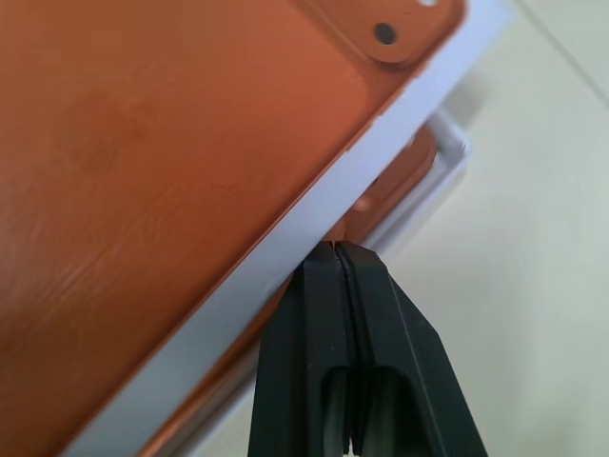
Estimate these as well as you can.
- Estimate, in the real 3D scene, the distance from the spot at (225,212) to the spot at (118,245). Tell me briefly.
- Estimated: 25 mm.
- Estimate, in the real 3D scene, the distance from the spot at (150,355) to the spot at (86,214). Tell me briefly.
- Estimated: 34 mm.
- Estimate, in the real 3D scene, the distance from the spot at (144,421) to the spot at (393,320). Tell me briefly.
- Estimated: 52 mm.
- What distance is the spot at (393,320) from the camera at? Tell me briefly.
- Roughly 66 mm from the viewpoint.
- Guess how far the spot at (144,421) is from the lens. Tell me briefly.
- Estimated at 73 mm.
